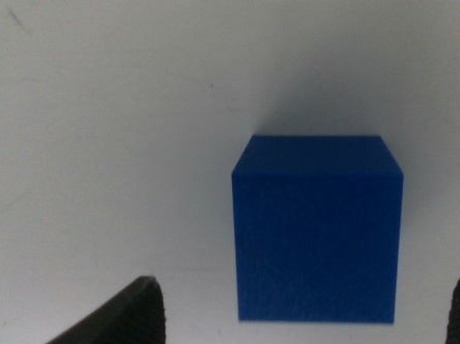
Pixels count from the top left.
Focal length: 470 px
Question: What is the projected distance from the fingertips to the blue cube located at (317,229) along the approach direction? A rough figure will do.
Answer: Approx. 25 millimeters

Question: up/down in my cam frame to face the blue cube located at (317,229)
Answer: Up

Question: how much do we shift the wrist sideways to center the fingers on the blue cube located at (317,229)
A rough figure will do.
Answer: 5 millimeters right

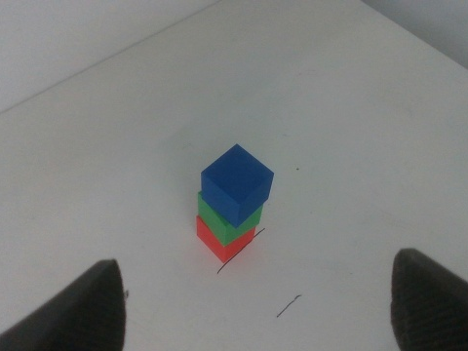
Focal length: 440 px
Question: What is the projected distance from the fingertips to the blue cube located at (238,182) along the approach direction? A rough figure will do.
Answer: Approx. 280 millimeters

Question: how much do we shift the wrist sideways to center the fingers on the blue cube located at (238,182)
A rough figure will do.
Answer: 11 millimeters left

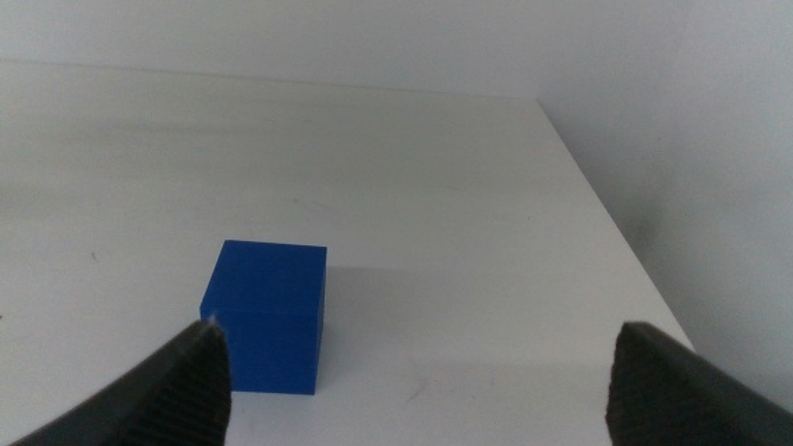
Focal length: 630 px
Question: What is the projected distance from the fingertips to the blue cube located at (268,314) along the approach direction? A rough figure will do.
Answer: Approx. 133 millimeters

Question: how much do we shift the wrist sideways to center the fingers on the blue cube located at (268,314)
A rough figure will do.
Answer: 57 millimeters left

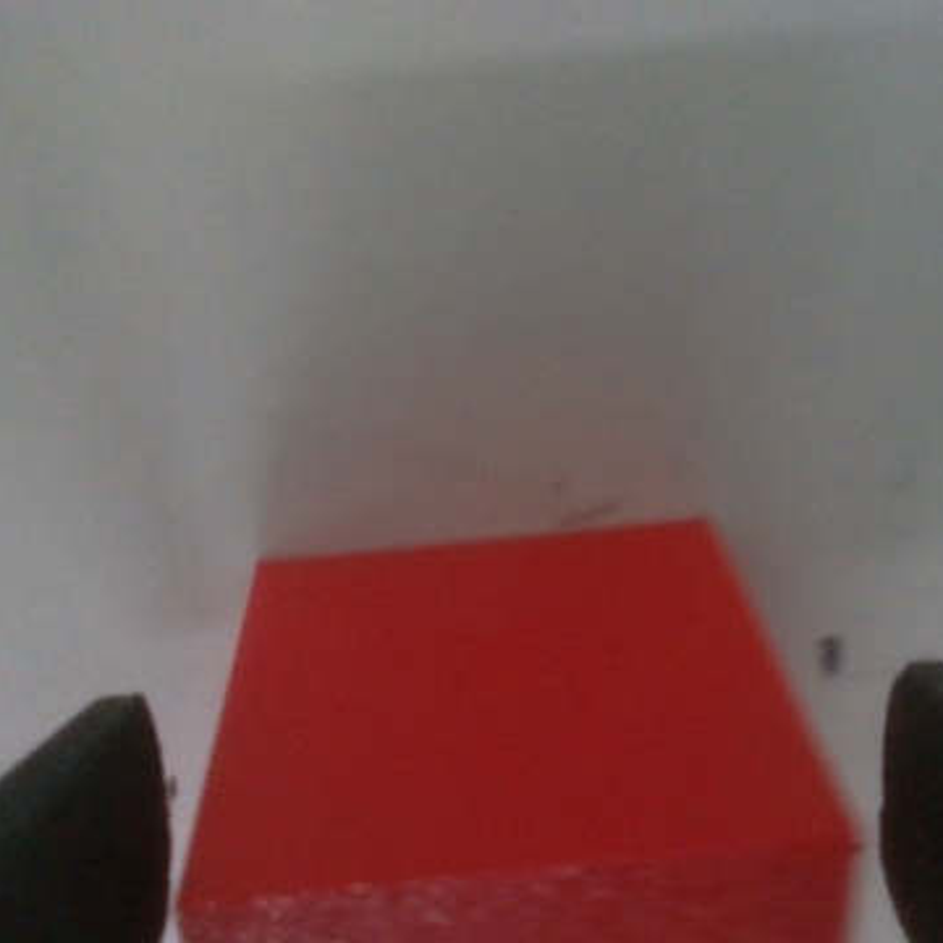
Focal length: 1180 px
Question: how much do we shift the wrist sideways to center the fingers on the red cube located at (512,721)
A rough figure will do.
Answer: 4 millimeters left

